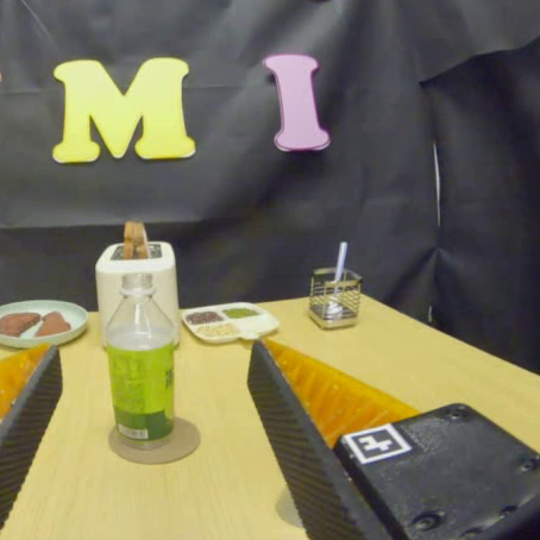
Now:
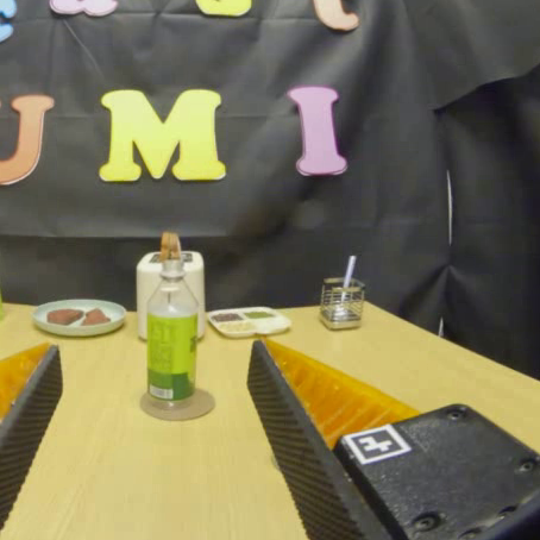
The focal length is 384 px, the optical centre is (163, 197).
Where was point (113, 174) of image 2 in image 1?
[68, 154]
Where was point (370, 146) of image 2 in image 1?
[353, 119]
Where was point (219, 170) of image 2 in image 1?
[188, 147]
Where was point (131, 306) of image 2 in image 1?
[93, 308]
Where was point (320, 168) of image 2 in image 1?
[300, 143]
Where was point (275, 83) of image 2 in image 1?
[248, 51]
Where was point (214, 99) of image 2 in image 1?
[181, 68]
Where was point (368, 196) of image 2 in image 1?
[352, 174]
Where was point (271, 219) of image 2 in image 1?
[247, 200]
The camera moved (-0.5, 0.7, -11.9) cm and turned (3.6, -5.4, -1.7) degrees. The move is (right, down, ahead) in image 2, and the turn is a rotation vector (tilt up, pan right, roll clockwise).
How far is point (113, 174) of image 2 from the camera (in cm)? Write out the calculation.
In image 1: (68, 154)
Lens distortion: too large to triangulate
Depth by eye ≈ 101.9 cm
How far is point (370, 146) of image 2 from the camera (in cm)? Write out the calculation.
In image 1: (353, 119)
Lens distortion: too large to triangulate
Depth by eye ≈ 102.7 cm
